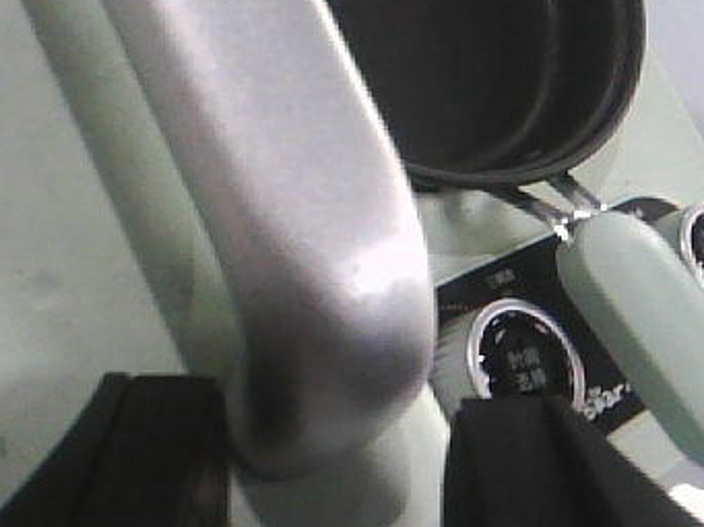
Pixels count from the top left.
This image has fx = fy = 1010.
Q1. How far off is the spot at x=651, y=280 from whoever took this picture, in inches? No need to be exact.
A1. 9 inches

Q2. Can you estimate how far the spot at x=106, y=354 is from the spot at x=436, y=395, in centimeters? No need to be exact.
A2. 11 centimeters

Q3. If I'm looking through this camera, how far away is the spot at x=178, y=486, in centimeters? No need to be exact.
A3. 9 centimeters

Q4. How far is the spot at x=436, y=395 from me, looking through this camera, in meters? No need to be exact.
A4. 0.23 meters

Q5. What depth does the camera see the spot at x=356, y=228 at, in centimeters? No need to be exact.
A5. 11 centimeters

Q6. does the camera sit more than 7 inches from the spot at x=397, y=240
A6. no

